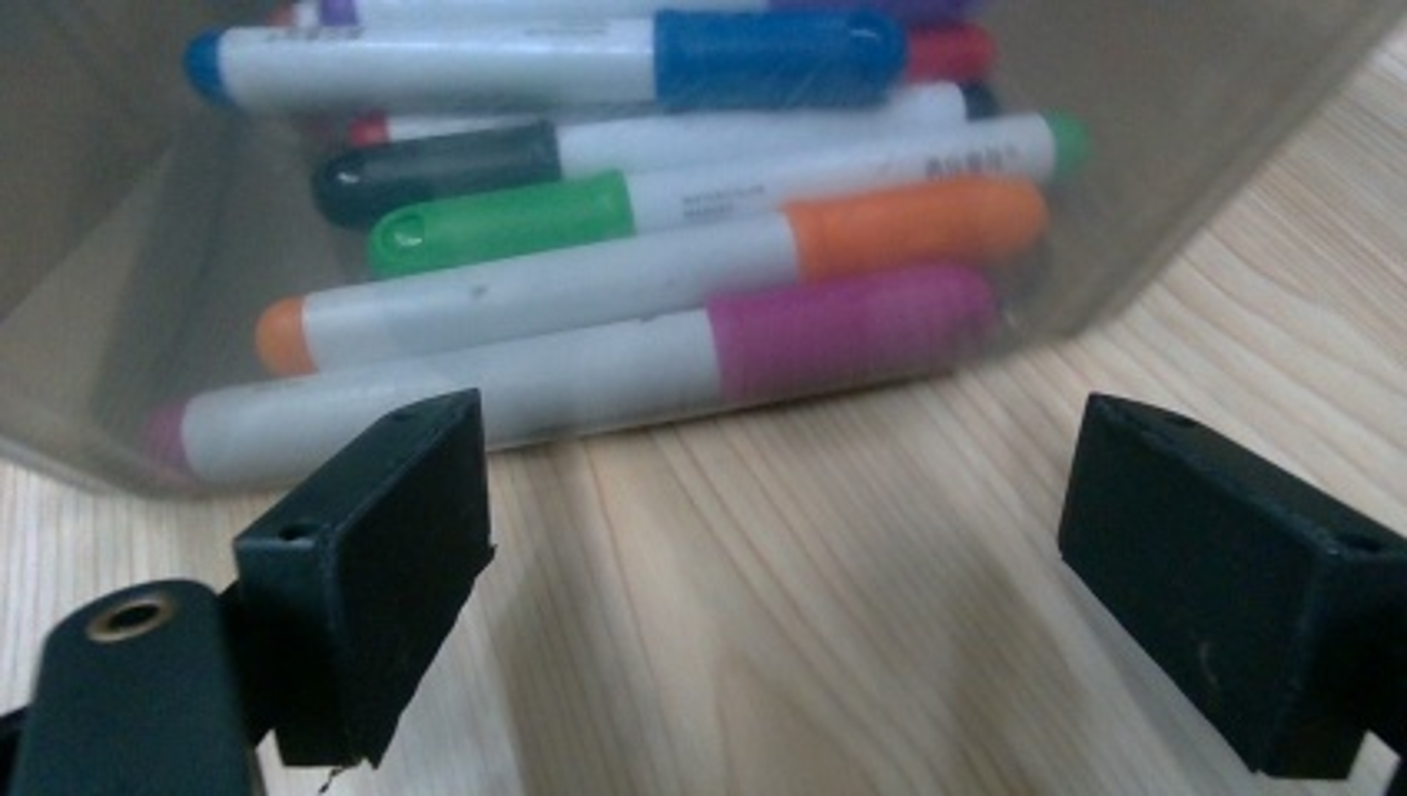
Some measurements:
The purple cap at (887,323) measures 0.7 inches across.
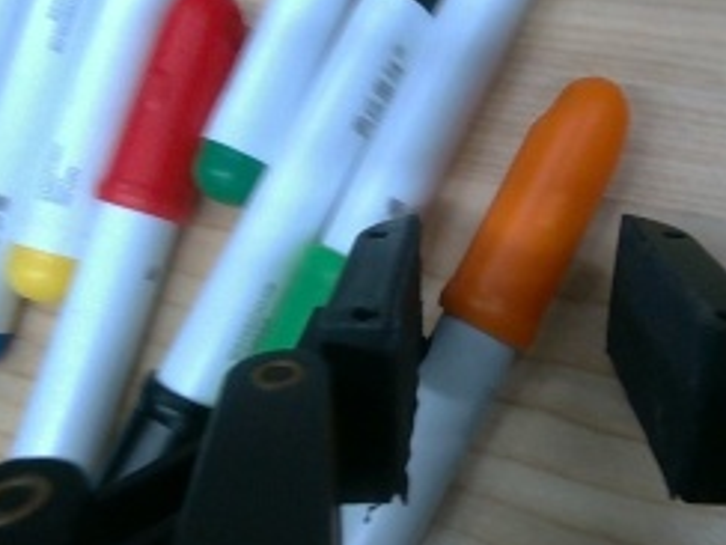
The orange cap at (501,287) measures 0.6 inches across.
